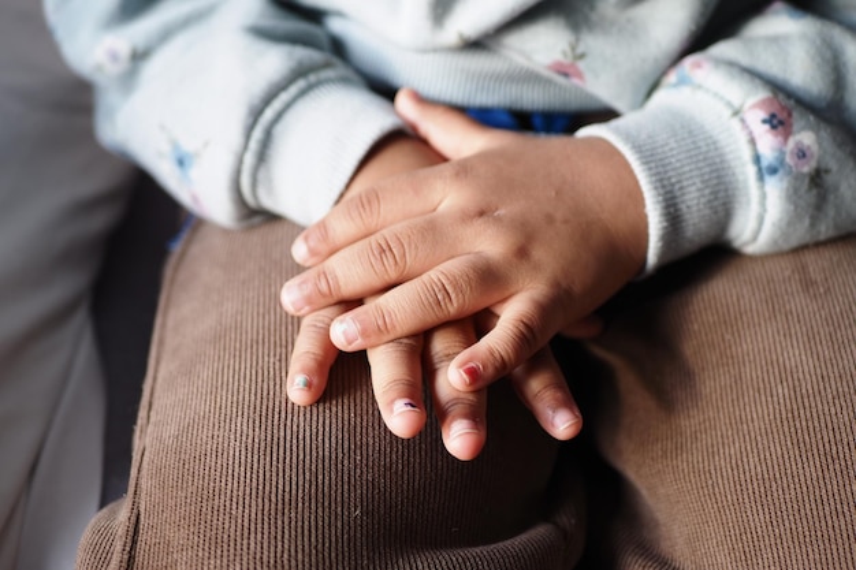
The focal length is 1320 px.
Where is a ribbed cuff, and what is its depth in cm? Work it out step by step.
Position in the image: (688, 172)
Opposite edges: (655, 96), (719, 242)
Apparent span = sqrt((719 - 655)^2 + (242 - 96)^2) = 159 px
Actual span: about 6.3 cm
Depth = focal length * actual span / apparent span = 1320 * 6.3 / 159 = 52.3 cm
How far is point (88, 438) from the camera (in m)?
0.57
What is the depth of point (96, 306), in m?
0.65
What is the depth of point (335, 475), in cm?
46.1
